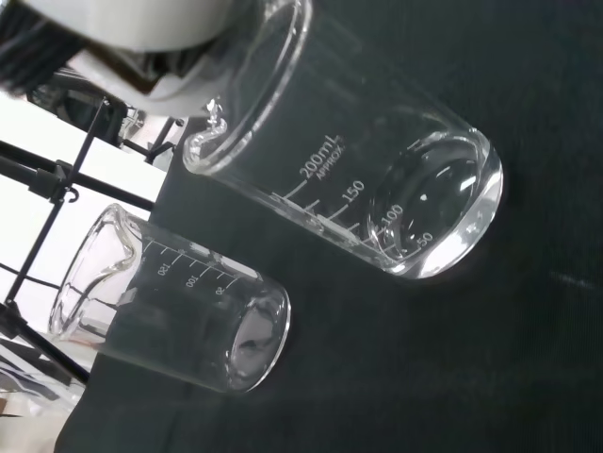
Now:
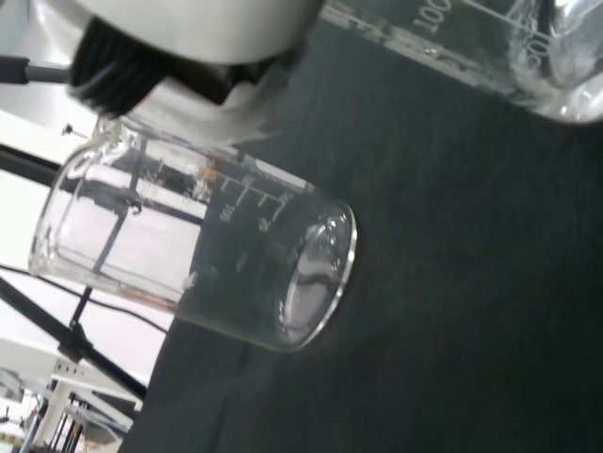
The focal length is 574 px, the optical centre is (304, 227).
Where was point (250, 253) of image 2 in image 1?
[209, 319]
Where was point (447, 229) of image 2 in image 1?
[356, 339]
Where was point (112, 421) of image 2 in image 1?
[17, 370]
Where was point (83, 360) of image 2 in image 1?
[18, 337]
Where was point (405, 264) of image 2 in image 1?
[326, 354]
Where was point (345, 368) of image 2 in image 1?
[278, 420]
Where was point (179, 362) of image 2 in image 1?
[124, 363]
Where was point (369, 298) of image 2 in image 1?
[299, 370]
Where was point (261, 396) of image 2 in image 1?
[208, 422]
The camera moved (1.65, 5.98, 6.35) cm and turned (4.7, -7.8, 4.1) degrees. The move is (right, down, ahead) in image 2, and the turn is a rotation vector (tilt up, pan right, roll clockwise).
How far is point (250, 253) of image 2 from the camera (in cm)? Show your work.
In image 1: (209, 319)
Lens distortion: small
Corrected for the turn = (209, 319) rotated by (-4.7, 7.8, -4.1) degrees = (296, 370)
Disparity in y = 370 - 253 = 117 px
Pixels from centre = 370 - 227 = 143 px
Depth = (focal length × move down - pixels from centre × move ahead) / disparity = (574 × 5.98 - 143 × 6.35) / 117 = (3432.52 - 908.05) / 117 = 2524.47 / 117 = 21.6 cm
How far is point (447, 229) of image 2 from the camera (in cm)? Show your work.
In image 1: (356, 339)
Lens distortion: small
Corrected for the turn = (356, 339) rotated by (-4.7, 7.8, -4.1) degrees = (448, 385)
Disparity in y = 385 - 229 = 156 px
Pixels from centre = 385 - 227 = 158 px
Depth = (focal length × move down - pixels from centre × move ahead) / disparity = (574 × 5.98 - 158 × 6.35) / 156 = (3432.52 - 1003.3) / 156 = 2429.22 / 156 = 15.6 cm
